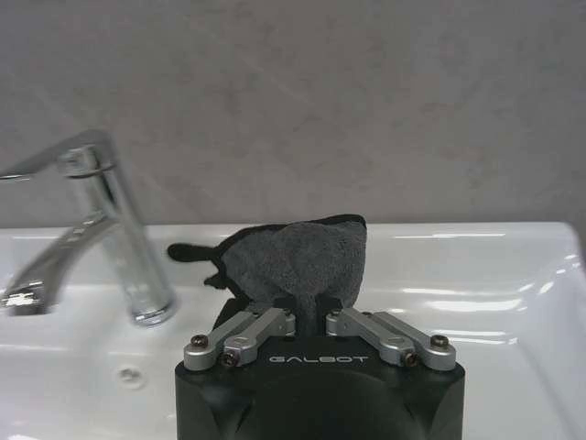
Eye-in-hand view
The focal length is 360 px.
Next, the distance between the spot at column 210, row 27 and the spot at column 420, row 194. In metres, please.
0.24 metres or so.
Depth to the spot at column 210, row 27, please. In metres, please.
Estimated at 0.30 metres.
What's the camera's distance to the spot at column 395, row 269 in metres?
Close to 0.35 metres.
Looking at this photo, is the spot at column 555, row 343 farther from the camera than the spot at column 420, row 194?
no
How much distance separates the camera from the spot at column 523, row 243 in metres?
It's about 0.32 metres away.
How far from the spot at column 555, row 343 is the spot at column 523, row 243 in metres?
About 0.09 metres apart.
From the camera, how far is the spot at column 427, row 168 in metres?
It's 0.34 metres away.
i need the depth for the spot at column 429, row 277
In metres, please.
About 0.34 metres.
